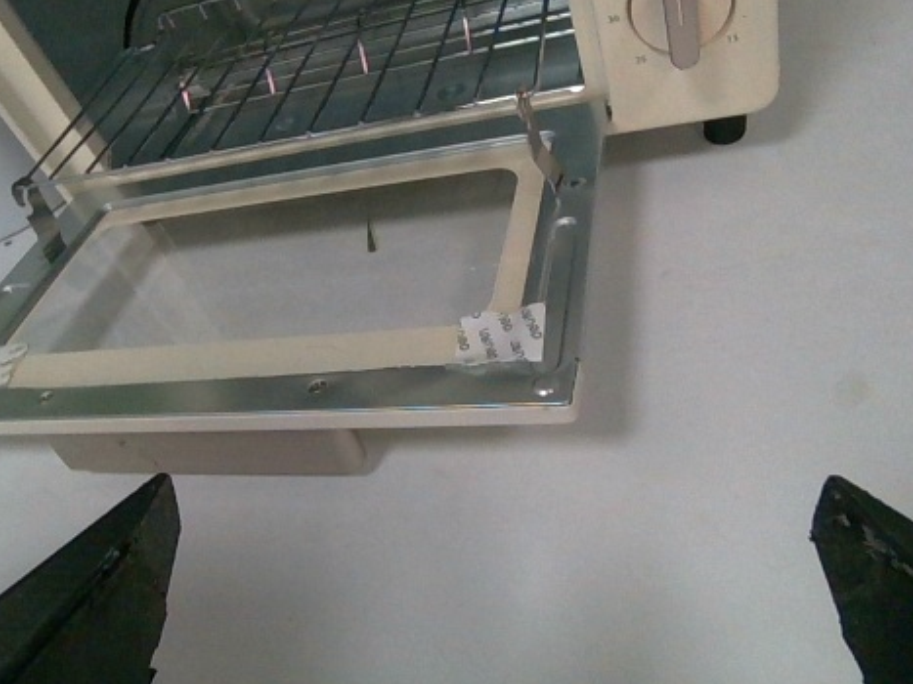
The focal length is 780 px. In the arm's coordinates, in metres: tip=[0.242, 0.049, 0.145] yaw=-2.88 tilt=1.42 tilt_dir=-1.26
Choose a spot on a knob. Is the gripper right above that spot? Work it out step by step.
Knob: at (679, 2)
Going straight down, the gripper lands: below the image
Gap right in the image ≈ 0.077 m
Gap up in the image ≈ 0.212 m
Image right, in the arm's axes = (cos(yaw), sin(yaw)) = (cos(-2.88), sin(-2.88)) = (-0.966, -0.259)
Image up, in the arm's axes = (-sin(yaw), cos(yaw)) = (0.259, -0.966)
Move = gap right * image right + gap up * image up = 0.077 * (-0.966, -0.259) + 0.212 * (0.259, -0.966) = (-0.019, -0.225) m
Target = tip + move = (0.242, 0.049) + (-0.019, -0.225) = (0.223, -0.176) m
Distance to move = sqrt((-0.019)^2 + (-0.225)^2) = 0.226 m
Lined up (within 0.02 m)? 0.226 >= 0.02, so no
